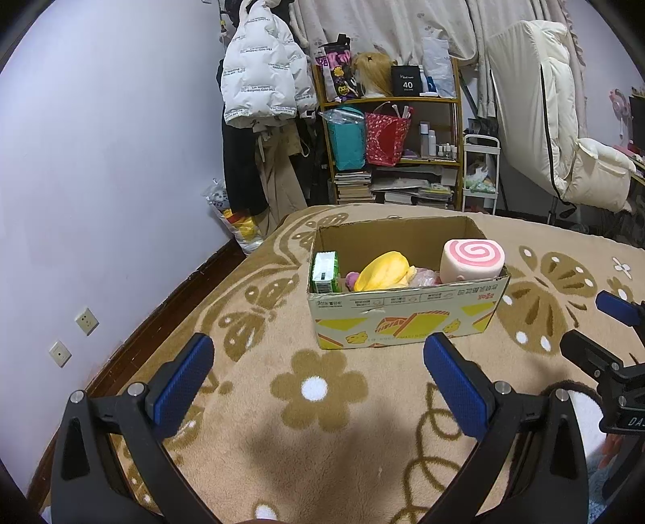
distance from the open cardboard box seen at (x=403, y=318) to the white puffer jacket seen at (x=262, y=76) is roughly 39.0 in
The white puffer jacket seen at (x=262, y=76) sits 30.0 in from the camera.
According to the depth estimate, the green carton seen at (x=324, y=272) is 11.3 in from the camera.
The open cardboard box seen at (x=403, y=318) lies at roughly 10.9 in from the camera.
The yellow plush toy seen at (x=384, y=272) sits 10.9 in from the camera.
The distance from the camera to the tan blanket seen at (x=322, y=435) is 8.8 in.
